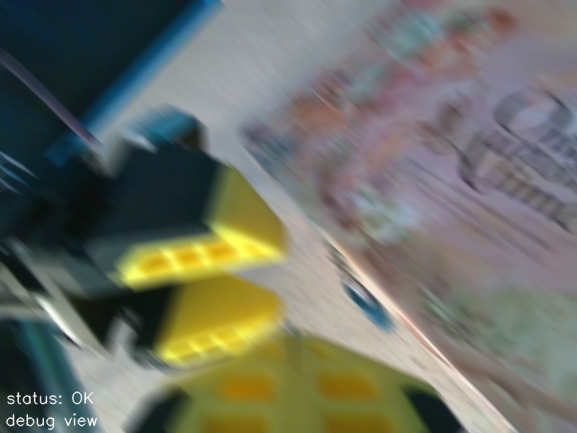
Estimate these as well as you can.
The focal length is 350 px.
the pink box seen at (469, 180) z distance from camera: 16.1cm.
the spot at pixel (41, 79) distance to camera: 54.7cm.
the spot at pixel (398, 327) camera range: 22.3cm.
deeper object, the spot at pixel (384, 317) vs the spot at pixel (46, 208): The spot at pixel (384, 317).
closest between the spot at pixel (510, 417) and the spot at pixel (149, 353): The spot at pixel (510, 417).
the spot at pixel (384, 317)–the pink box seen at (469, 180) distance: 10.2cm.
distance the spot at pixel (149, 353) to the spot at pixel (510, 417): 14.9cm.
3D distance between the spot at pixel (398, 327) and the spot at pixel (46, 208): 19.8cm.
